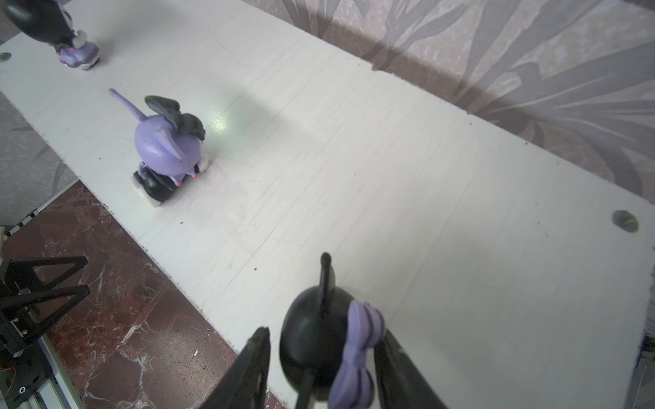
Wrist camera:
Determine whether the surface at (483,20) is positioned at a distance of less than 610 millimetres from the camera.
Yes.
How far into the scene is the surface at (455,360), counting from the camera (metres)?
0.110
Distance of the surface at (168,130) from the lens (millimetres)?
124
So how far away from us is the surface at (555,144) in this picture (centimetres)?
31.4
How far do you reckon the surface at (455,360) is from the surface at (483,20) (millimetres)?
347
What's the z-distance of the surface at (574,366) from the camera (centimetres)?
10.7
